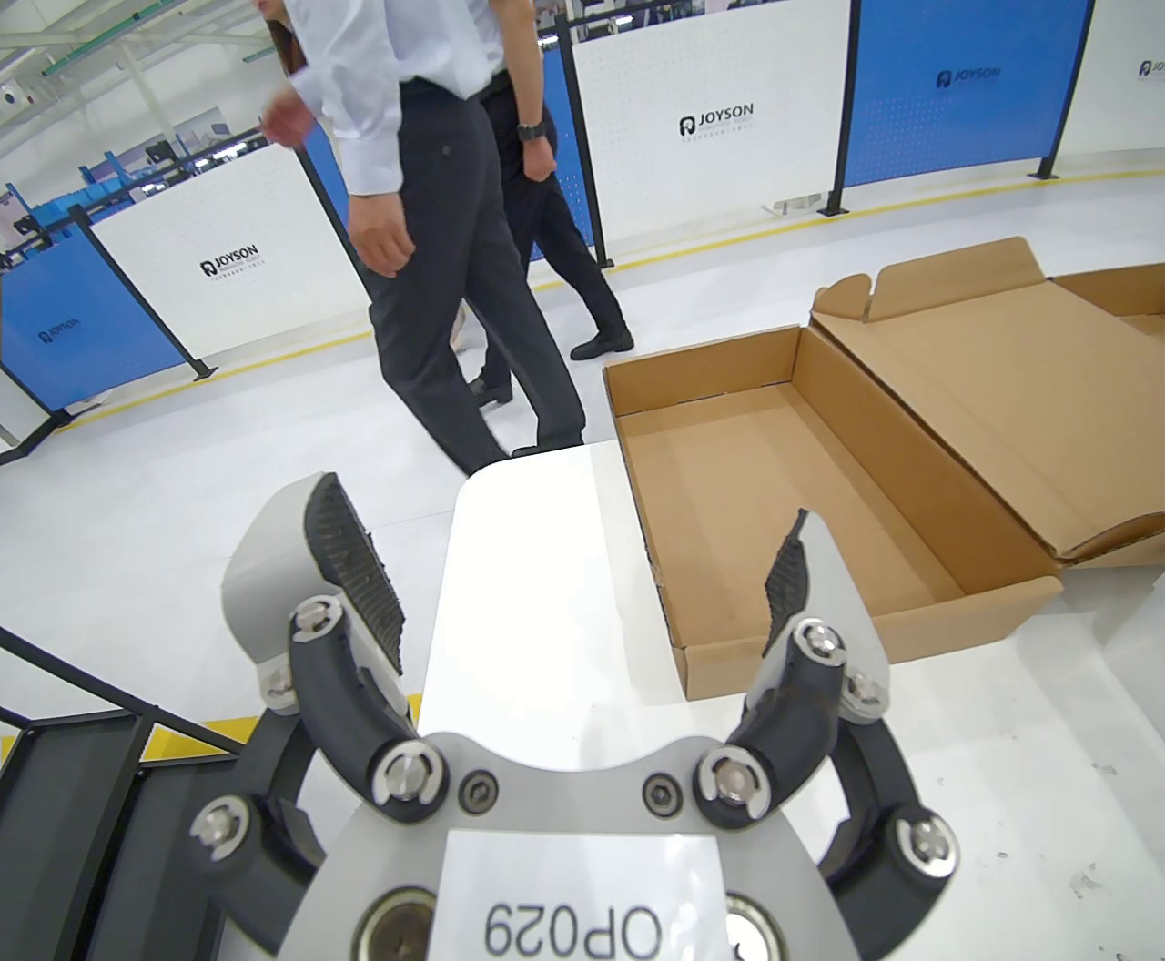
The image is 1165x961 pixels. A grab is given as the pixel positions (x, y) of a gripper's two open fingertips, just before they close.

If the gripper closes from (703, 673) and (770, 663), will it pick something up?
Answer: No

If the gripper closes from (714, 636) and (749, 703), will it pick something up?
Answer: Yes

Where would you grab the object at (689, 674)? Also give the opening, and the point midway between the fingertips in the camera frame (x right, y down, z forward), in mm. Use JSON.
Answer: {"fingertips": [[704, 627], [714, 723]], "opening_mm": 56, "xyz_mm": [85, 108, 255]}

